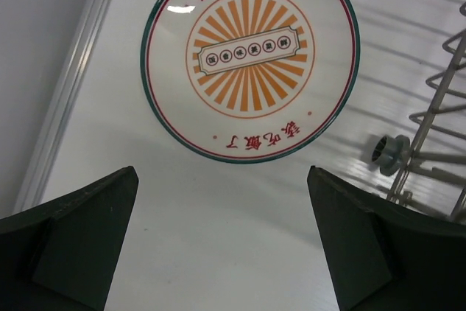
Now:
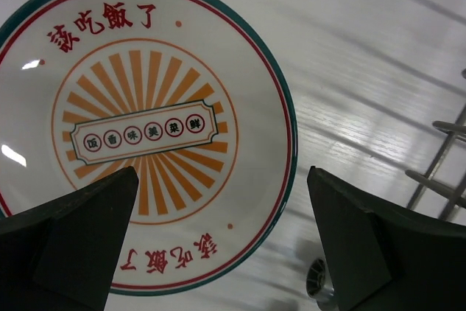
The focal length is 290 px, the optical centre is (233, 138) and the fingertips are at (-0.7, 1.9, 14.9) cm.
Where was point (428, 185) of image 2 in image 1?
out of view
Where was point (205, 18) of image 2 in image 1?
out of view
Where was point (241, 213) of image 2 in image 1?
[317, 103]
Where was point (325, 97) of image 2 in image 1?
[379, 22]
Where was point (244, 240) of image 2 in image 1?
[320, 120]
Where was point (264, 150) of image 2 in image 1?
[334, 57]
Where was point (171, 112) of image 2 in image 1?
[267, 35]
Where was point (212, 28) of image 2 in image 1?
out of view
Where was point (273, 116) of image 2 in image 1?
[342, 32]
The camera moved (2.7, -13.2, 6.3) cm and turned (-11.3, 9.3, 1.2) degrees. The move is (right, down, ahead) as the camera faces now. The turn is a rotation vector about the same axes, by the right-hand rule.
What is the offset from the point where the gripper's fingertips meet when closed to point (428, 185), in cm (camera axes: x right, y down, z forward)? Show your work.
Same point in image 1: out of view, so can't triangulate
Depth by eye ~ 18.1 cm
Right of the camera ~ 12.4 cm
Down from the camera ~ 3.0 cm
Offset = (right, down, depth) - fingertips = (12.4, 3.0, 18.1) - (-0.7, 1.9, 14.9) = (13.1, 1.1, 3.2) cm
Between the fingers? no
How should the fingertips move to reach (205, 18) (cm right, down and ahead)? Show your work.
Same point in image 1: out of view, so can't triangulate
Depth by eye ~ 17.0 cm
Right of the camera = (x - centre x) * depth / focal length = (205 - 233) * 17.0 / 290 = -1.6 cm
Down from the camera = (y - centre y) * depth / focal length = (18 - 138) * 17.0 / 290 = -7.0 cm
Offset = (right, down, depth) - fingertips = (-1.6, -7.0, 17.0) - (-0.7, 1.9, 14.9) = (-0.9, -8.9, 2.1) cm
Between the fingers? no
